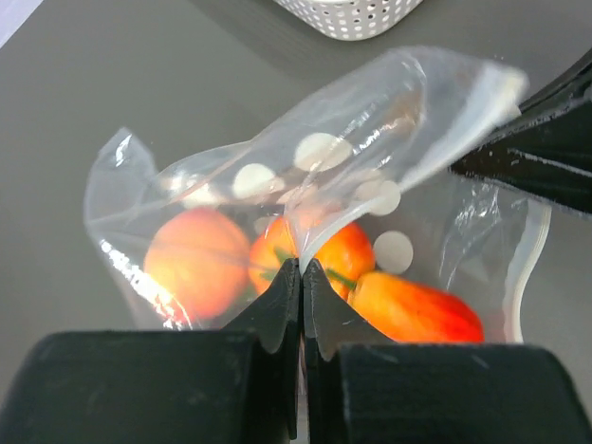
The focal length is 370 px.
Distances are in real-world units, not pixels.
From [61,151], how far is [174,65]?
15.7 cm

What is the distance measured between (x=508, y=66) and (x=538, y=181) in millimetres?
149

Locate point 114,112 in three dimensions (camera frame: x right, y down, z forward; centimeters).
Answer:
(-19.4, -11.7, 39.3)

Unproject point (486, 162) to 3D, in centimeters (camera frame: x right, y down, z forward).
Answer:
(10.5, -3.3, 20.2)

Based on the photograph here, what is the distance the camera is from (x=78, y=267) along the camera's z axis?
370 millimetres

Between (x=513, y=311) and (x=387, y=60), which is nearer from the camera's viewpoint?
(x=513, y=311)

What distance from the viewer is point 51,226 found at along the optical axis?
15.29 inches

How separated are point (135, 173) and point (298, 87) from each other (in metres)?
0.181

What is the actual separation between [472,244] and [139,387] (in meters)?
0.286

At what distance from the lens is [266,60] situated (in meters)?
0.354

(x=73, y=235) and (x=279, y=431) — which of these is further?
(x=73, y=235)

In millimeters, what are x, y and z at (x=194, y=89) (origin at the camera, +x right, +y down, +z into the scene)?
(-101, -133, 370)

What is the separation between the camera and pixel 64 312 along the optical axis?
36.5 cm

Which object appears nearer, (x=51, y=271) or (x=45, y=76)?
(x=51, y=271)

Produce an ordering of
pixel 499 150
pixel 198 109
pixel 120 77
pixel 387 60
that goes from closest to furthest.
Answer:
pixel 499 150, pixel 387 60, pixel 198 109, pixel 120 77

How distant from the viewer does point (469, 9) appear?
1.012 feet

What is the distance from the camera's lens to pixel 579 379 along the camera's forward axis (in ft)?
0.802

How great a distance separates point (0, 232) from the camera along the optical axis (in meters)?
0.406

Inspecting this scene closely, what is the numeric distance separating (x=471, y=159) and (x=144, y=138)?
30.8 centimetres

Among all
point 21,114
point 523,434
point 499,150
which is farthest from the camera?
point 21,114

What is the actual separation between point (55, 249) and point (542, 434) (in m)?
0.443

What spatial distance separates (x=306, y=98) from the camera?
33.5 centimetres

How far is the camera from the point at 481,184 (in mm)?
282
